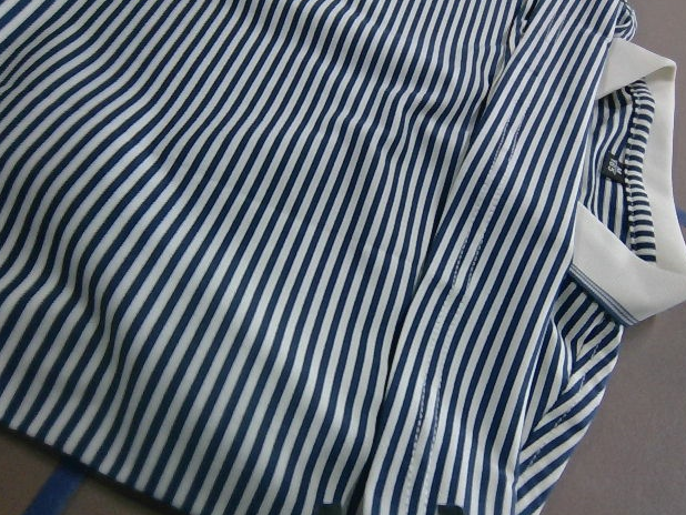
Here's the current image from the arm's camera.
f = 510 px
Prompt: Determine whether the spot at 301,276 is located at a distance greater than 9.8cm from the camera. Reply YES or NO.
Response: YES

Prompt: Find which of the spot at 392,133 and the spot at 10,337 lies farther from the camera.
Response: spot at 392,133

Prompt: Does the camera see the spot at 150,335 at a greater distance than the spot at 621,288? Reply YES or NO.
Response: NO

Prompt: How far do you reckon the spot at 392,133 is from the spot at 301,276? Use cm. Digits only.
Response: 8.5

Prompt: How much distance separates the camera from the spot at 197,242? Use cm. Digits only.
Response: 19.4

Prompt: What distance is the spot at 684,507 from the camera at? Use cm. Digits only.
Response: 21.0

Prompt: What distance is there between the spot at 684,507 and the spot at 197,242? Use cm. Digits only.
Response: 22.5

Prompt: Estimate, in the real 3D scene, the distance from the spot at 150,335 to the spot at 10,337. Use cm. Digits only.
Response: 4.4

